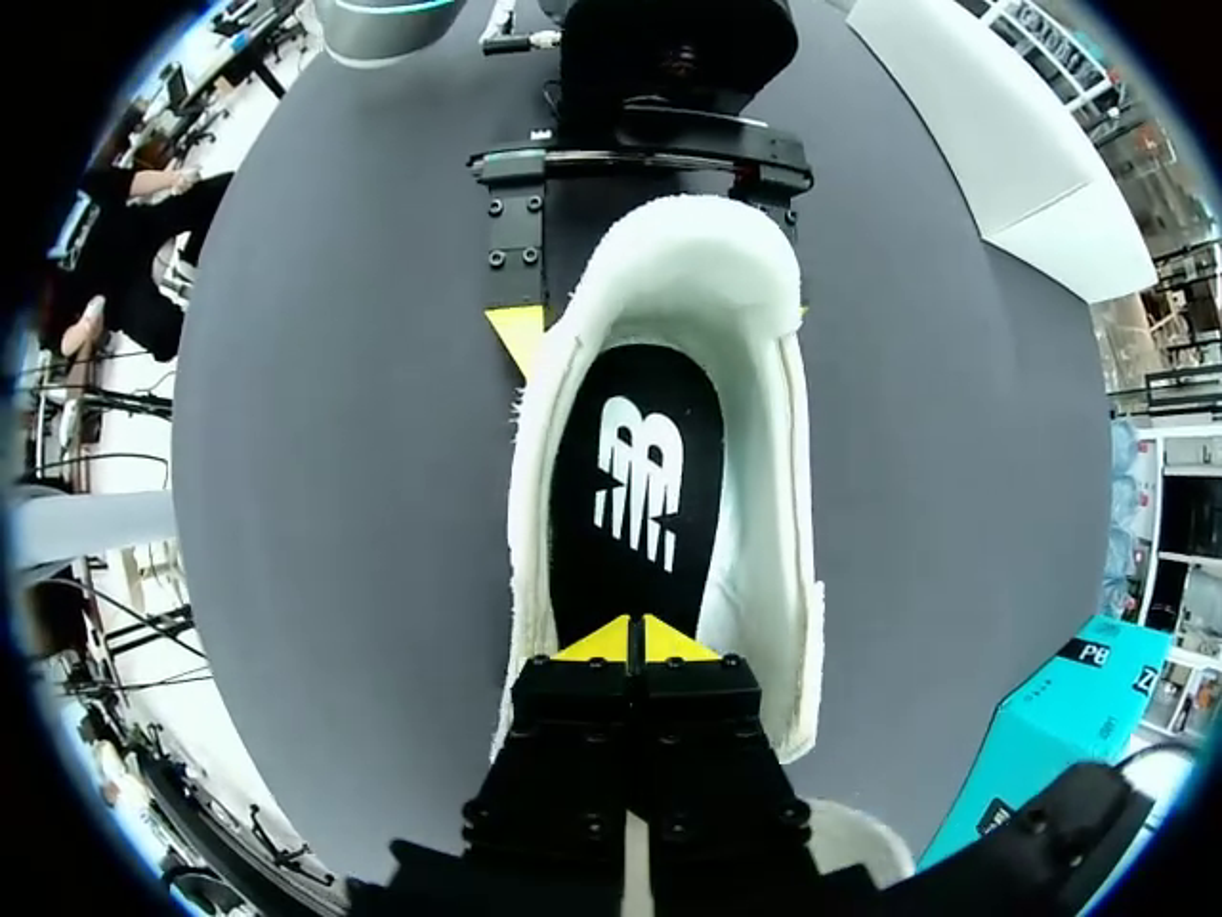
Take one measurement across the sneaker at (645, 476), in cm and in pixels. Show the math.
True size ≈ 7.7 cm
Opposite edges: (512, 474), (808, 480)
Apparent size = sqrt((808 - 512)^2 + (480 - 474)^2) = 296 px
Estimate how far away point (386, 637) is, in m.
0.168
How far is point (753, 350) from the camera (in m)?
0.102
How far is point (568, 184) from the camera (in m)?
0.174
